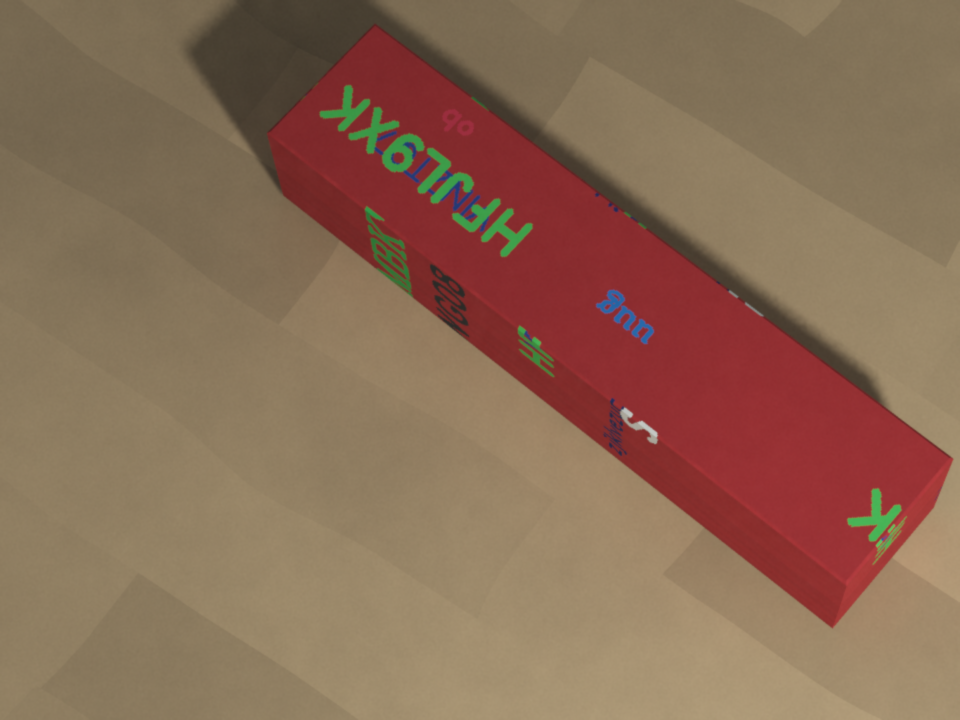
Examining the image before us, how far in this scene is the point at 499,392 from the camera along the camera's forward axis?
643 millimetres

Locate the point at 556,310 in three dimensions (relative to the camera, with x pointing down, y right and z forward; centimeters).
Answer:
(-1.2, 1.9, 61.0)

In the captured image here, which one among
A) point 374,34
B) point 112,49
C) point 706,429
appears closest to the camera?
point 706,429

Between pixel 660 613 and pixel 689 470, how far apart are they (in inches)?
1.67

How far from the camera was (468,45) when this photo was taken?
0.68 meters

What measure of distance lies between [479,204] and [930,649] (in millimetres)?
157

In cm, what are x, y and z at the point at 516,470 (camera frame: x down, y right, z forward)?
(2.8, 0.9, 63.5)

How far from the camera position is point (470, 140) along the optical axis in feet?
2.06

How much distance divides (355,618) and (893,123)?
0.20m

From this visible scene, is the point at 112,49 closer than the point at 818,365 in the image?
No

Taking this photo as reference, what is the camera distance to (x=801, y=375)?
1.971 feet

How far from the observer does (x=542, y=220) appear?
0.62 meters

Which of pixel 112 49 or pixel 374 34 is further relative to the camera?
pixel 112 49

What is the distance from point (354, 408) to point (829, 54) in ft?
0.53

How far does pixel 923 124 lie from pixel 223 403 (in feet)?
0.66

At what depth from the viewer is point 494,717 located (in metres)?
0.61

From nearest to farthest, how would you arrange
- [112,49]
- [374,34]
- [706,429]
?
[706,429]
[374,34]
[112,49]

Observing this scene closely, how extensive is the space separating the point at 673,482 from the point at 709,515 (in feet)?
0.04

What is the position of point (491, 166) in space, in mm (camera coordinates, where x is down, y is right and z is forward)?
(-49, 3, 625)

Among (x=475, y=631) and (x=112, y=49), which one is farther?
(x=112, y=49)

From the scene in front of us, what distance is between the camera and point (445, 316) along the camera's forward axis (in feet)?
2.12

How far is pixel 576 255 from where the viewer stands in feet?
2.02

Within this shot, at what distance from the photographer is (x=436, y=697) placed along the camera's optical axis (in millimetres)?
614
